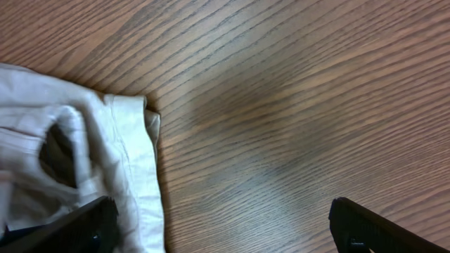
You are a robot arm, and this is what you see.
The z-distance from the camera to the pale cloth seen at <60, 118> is 0.219 m.
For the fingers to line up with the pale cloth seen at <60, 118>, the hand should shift 0.158 m to the left.
